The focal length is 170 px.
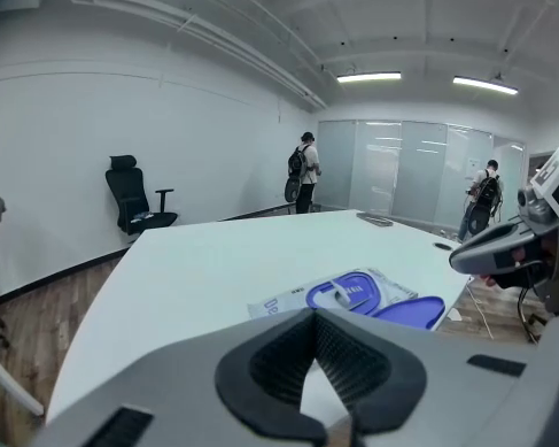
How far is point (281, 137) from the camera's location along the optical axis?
3628 millimetres

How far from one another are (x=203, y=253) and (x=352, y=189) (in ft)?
14.313

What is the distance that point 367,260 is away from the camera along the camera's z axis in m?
0.333

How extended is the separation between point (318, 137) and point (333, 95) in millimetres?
1206

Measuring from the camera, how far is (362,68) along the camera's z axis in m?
2.910

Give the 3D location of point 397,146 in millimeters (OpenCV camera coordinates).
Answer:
(2645, -1819, 3205)

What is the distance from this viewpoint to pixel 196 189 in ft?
8.166

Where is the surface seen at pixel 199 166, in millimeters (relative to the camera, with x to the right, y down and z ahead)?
(-1185, -826, 2432)

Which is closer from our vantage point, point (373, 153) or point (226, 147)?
point (226, 147)

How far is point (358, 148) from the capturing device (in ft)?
12.446

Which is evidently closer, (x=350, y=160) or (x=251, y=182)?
(x=251, y=182)

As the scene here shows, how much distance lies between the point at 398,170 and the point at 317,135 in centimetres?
236.4

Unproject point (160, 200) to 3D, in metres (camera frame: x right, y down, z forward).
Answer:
(-1.548, -0.293, 2.089)

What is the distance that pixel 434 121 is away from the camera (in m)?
2.553

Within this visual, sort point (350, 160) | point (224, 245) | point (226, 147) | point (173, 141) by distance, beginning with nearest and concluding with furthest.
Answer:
point (224, 245), point (173, 141), point (226, 147), point (350, 160)

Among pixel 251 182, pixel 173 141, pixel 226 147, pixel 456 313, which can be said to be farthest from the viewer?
pixel 251 182

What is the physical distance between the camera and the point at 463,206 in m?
2.497

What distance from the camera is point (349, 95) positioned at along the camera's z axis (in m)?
3.604

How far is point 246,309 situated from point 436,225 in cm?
452.9

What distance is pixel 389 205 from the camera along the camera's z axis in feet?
11.857

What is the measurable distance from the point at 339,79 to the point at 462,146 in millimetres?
3004

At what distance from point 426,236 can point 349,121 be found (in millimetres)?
4415

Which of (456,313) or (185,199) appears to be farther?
(185,199)
